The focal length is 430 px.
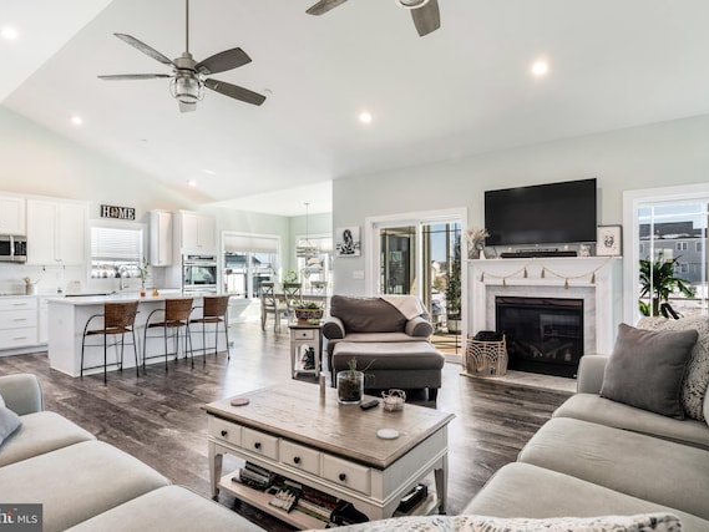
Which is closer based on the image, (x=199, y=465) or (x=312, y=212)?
(x=199, y=465)

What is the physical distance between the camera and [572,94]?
409 cm

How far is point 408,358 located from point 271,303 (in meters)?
5.22

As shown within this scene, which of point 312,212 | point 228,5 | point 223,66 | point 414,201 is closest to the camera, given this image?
point 223,66

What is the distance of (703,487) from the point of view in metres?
1.42

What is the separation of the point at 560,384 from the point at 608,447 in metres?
3.00

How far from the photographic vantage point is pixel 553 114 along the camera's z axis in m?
4.44

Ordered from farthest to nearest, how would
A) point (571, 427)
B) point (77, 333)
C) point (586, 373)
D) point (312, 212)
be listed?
point (312, 212) > point (77, 333) > point (586, 373) > point (571, 427)

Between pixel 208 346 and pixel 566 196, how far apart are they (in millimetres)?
5170

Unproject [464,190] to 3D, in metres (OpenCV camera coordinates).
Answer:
(1.44, -1.00, 5.59)

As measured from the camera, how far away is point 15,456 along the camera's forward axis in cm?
168

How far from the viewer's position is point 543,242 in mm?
4930

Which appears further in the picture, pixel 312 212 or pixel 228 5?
pixel 312 212

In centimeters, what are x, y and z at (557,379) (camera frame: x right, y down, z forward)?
(225, 125, 470)

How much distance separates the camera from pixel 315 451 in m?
1.87

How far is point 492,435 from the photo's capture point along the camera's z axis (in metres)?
3.10

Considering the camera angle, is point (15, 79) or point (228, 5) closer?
point (228, 5)

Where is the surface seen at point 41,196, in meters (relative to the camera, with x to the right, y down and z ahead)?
(-5.05, -1.13, 6.87)

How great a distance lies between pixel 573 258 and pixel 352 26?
10.8 ft

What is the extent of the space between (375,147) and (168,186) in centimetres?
511

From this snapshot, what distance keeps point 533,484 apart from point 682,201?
13.8ft

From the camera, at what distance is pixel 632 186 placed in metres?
4.49

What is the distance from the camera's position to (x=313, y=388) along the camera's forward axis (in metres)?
2.69
